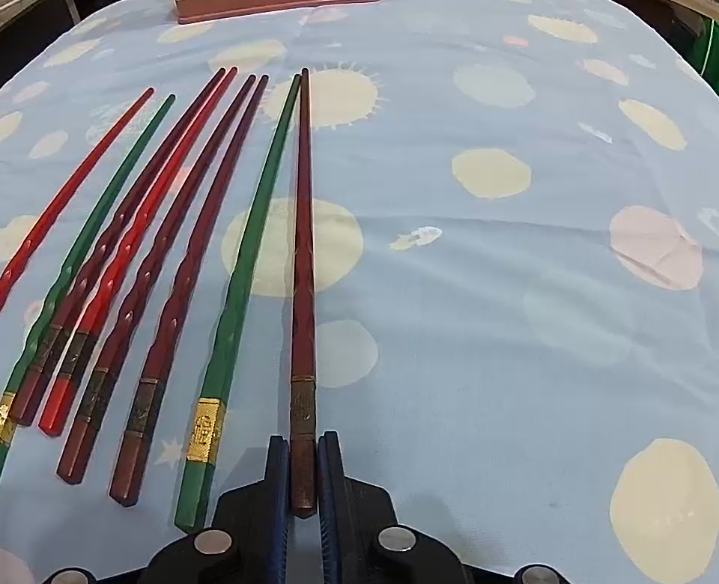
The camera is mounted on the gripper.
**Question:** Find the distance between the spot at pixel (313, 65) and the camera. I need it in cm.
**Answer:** The camera sees the spot at pixel (313, 65) at a depth of 26.3 cm.

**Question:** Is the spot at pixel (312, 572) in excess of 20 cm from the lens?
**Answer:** no

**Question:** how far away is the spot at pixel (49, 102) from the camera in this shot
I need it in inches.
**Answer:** In this image, the depth of the spot at pixel (49, 102) is roughly 11.1 in.

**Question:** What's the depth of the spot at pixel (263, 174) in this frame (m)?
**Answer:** From the lens, the spot at pixel (263, 174) is about 0.197 m away.

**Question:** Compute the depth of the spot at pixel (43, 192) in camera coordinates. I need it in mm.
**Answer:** The range from the camera to the spot at pixel (43, 192) is 209 mm.

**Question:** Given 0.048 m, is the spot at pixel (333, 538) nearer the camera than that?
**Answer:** no

